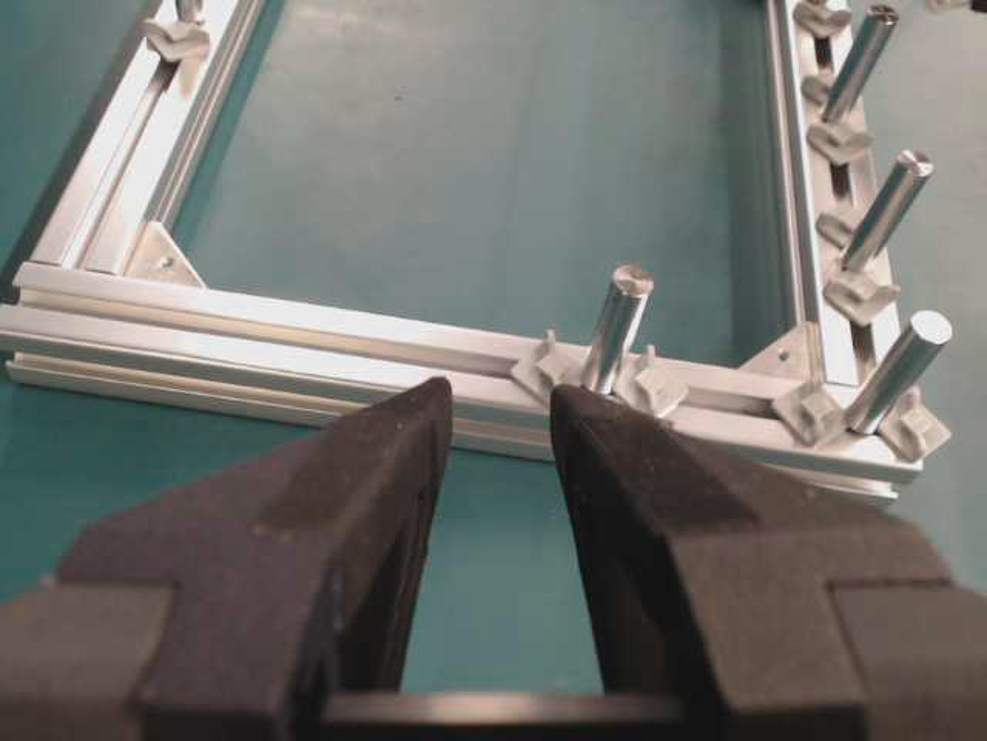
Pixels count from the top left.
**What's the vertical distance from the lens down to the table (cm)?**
29.2 cm

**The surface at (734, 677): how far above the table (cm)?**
23.9 cm

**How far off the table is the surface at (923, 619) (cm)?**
23.9 cm

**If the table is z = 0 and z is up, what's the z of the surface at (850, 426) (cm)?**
2.6 cm

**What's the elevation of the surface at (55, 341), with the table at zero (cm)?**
2.4 cm

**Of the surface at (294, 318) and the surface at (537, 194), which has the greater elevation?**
The surface at (294, 318)

